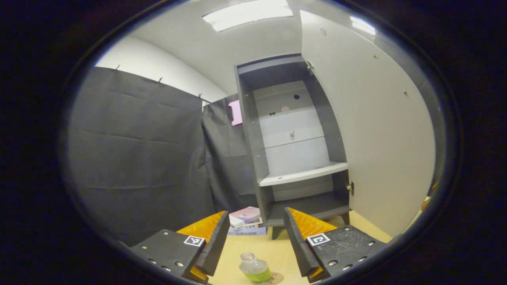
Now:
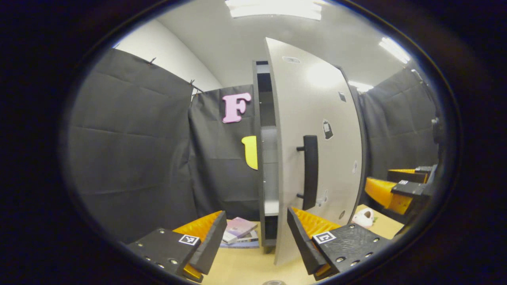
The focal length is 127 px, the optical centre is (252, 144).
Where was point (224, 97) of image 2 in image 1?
[229, 104]
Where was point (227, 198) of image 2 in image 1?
[242, 192]
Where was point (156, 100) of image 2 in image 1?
[171, 113]
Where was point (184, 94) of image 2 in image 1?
[195, 106]
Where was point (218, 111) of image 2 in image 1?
[226, 117]
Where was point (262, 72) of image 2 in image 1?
[242, 74]
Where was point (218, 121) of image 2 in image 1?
[227, 125]
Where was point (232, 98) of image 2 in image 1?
[236, 103]
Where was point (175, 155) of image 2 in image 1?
[193, 158]
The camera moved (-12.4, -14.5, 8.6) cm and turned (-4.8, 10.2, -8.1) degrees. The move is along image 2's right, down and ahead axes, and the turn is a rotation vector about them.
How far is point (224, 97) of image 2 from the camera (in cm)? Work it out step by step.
In image 1: (229, 104)
Lens distortion: too large to triangulate
Depth by eye ≈ 112.2 cm
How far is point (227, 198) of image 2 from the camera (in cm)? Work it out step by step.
In image 1: (242, 192)
Lens distortion: too large to triangulate
Depth by eye ≈ 99.2 cm
